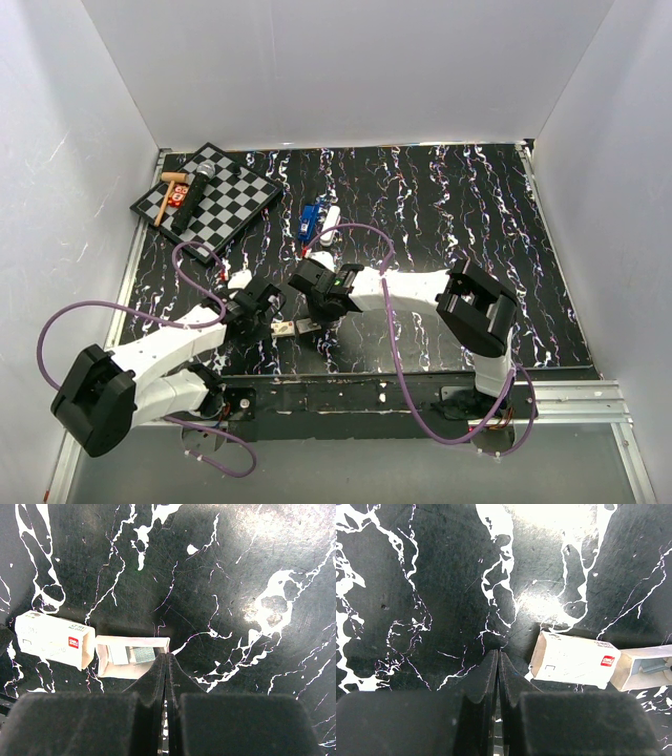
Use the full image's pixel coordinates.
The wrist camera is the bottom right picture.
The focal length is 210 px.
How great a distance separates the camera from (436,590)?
0.416 feet

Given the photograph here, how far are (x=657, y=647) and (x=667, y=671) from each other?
27 mm

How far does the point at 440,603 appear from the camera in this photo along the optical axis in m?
0.13

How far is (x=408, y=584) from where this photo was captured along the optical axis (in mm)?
124

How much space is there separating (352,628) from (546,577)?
0.429ft

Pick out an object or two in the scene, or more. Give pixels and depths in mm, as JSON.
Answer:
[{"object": "black marbled table", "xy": [415, 582], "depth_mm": 124}]

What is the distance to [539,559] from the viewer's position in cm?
12.3

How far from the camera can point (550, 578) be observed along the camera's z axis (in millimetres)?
129

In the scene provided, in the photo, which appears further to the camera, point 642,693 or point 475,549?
point 642,693

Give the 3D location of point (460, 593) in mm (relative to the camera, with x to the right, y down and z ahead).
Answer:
(-25, -24, 129)

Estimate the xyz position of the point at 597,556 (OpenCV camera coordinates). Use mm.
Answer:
(60, -46, 125)

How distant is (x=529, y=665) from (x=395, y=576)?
109 mm

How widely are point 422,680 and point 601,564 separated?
5.88 inches

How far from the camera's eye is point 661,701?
0.624 feet

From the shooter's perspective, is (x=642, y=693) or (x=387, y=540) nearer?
(x=387, y=540)

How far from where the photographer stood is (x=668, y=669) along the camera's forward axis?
0.538 feet

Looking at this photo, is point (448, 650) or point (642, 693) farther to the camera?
point (642, 693)

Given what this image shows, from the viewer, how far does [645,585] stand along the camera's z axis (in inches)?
5.35
